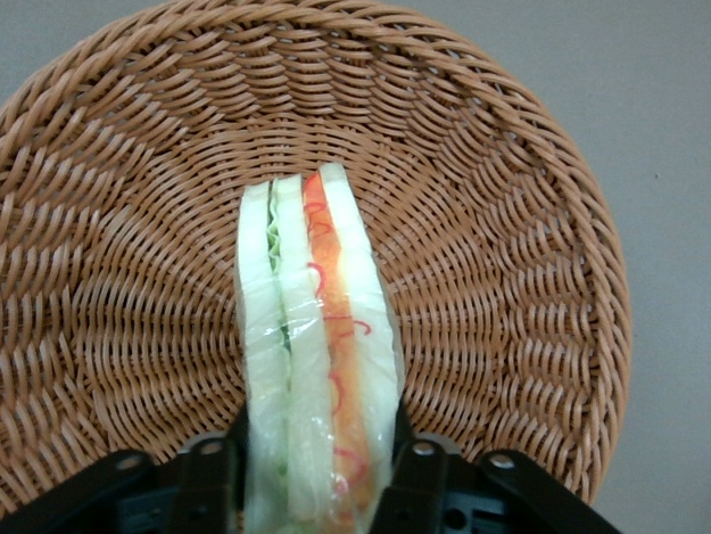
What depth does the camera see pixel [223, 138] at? 8.6 in
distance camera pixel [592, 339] 7.4 in
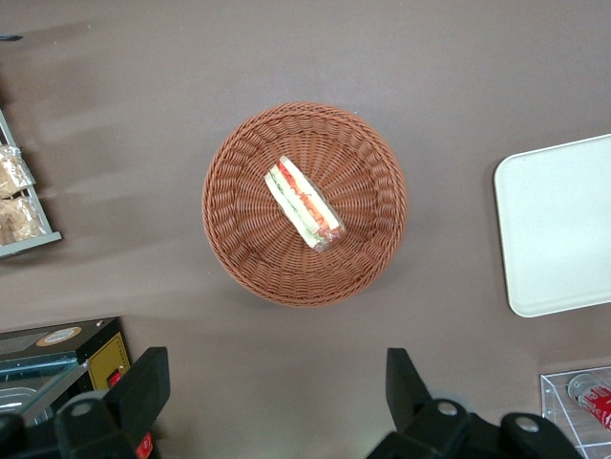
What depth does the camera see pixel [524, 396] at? 25.2 in
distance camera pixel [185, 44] 21.3 in
